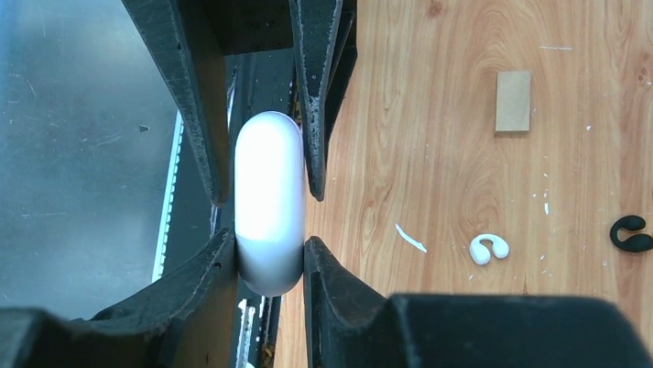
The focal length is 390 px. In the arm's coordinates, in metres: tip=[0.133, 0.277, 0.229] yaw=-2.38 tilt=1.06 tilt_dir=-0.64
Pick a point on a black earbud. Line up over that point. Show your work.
Black earbud: pixel (639, 243)
Going straight down, the gripper lands at: (270, 241)
Gap right in the image ≈ 0.206 m
Gap up in the image ≈ 0.002 m
Image right, in the arm's axes = (cos(yaw), sin(yaw)) = (cos(-2.38), sin(-2.38)) = (-0.724, -0.690)
Image up, in the arm's axes = (-sin(yaw), cos(yaw)) = (0.690, -0.724)
Move = gap right · image right + gap up · image up = 0.206 · (-0.724, -0.690) + 0.002 · (0.690, -0.724) = (-0.148, -0.144) m
Goal = tip + move = (0.133, 0.277) + (-0.148, -0.144) = (-0.015, 0.133) m
Length of the move = √((-0.148)² + (-0.144)²) = 0.206 m
Lined up already (within 0.02 m)? 0.206 ≥ 0.02, so no
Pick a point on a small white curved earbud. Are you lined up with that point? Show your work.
Small white curved earbud: pixel (477, 250)
Going straight down, the gripper lands at: (270, 241)
Gap right in the image ≈ 0.102 m
Gap up in the image ≈ -0.002 m
Image right, in the arm's axes = (cos(yaw), sin(yaw)) = (cos(-2.38), sin(-2.38)) = (-0.724, -0.690)
Image up, in the arm's axes = (-sin(yaw), cos(yaw)) = (0.690, -0.724)
Move = gap right · image right + gap up · image up = 0.102 · (-0.724, -0.690) + (-0.002) · (0.690, -0.724) = (-0.075, -0.069) m
Goal = tip + move = (0.133, 0.277) + (-0.075, -0.069) = (0.058, 0.208) m
Length of the move = √((-0.075)² + (-0.069)²) = 0.102 m
Lined up (within 0.02 m)? 0.102 ≥ 0.02, so no
